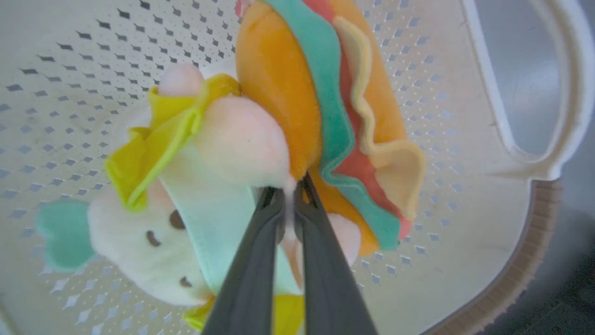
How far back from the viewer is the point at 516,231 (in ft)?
0.379

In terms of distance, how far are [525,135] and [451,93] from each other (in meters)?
0.230

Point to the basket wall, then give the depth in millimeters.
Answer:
(441,93), 146 millimeters

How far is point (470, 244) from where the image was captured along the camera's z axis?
135 millimetres

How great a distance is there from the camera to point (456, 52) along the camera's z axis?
127 mm

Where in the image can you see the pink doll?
(232, 139)

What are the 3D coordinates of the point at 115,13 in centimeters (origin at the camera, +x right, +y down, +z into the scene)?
(-9.9, -8.2, 12.0)

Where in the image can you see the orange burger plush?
(325, 107)

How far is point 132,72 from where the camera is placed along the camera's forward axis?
0.575ft

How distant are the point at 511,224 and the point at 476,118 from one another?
62 millimetres

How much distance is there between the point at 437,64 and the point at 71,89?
24.8cm

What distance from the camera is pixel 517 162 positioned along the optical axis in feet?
0.377

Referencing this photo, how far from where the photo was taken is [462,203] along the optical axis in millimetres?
147

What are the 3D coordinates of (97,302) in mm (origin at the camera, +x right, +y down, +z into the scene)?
(-139, 99, 154)

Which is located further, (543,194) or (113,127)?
(113,127)

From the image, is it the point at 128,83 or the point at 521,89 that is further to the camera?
the point at 521,89

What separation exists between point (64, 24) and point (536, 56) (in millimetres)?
449

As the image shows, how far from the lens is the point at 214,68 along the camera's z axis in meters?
0.216

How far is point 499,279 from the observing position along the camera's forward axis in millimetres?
113

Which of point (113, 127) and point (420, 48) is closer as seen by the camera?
point (420, 48)
